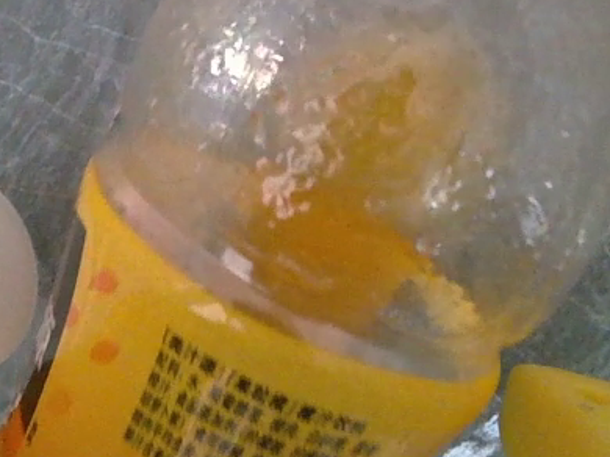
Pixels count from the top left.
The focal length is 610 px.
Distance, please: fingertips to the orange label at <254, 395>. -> About 3.0 cm from the orange label at <254, 395>.
